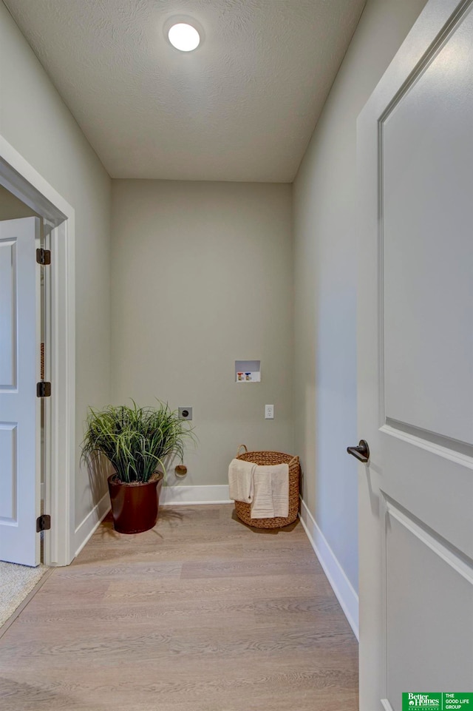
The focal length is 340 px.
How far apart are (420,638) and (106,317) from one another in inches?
96.2

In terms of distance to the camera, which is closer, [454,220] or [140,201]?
[454,220]

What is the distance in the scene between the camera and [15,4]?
4.37ft

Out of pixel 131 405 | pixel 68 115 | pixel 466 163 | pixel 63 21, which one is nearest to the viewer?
pixel 466 163

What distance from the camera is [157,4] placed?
134cm

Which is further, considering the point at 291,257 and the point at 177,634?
the point at 291,257

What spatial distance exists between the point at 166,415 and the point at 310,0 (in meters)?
2.44

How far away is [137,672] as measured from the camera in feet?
4.10

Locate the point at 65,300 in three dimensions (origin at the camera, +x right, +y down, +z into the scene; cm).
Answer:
(-95, -30, 189)

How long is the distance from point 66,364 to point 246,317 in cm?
137

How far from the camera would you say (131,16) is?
1383mm

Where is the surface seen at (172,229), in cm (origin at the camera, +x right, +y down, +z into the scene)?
(-51, -99, 268)

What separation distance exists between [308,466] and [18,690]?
5.58 ft

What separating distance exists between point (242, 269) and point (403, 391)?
2.05m

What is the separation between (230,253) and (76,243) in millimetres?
1149

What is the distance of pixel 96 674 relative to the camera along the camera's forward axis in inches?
49.0

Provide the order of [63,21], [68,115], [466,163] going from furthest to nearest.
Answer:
1. [68,115]
2. [63,21]
3. [466,163]

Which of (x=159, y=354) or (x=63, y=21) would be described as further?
(x=159, y=354)

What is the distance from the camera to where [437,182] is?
28.4 inches

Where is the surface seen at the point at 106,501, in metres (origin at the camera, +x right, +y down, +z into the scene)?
(-0.97, 1.10, 2.55)

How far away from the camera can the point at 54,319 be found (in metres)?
1.87

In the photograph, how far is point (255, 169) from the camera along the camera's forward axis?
252 cm

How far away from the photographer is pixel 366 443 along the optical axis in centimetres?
106
